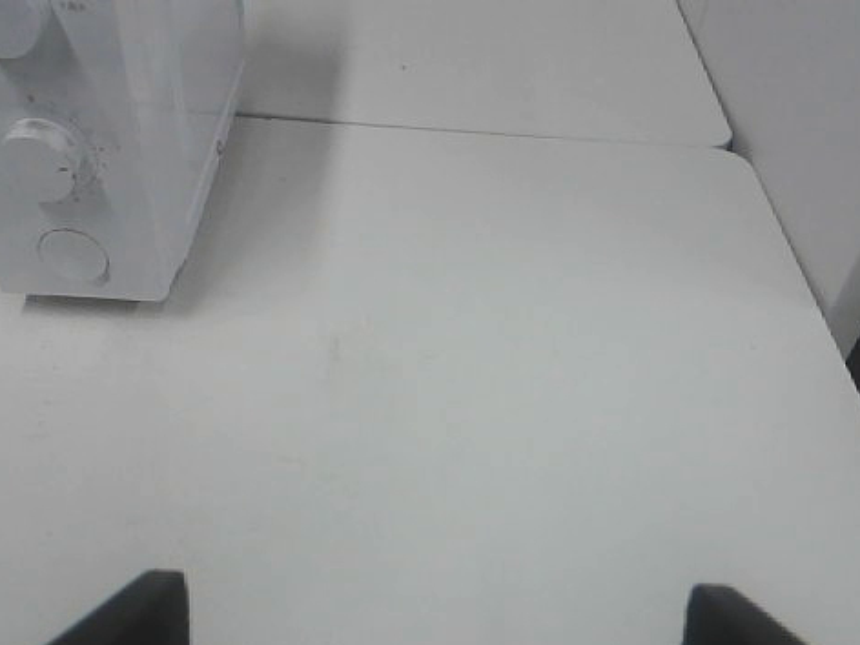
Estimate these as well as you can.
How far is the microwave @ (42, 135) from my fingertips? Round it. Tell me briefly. Measured from the fingertips, the microwave @ (42, 135) is 40 centimeters away.
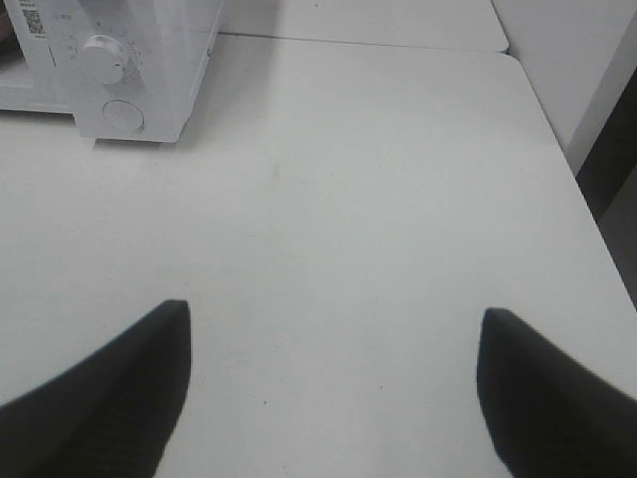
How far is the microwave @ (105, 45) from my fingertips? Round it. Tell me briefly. Measured from the fingertips, the microwave @ (105, 45) is 40 centimeters away.
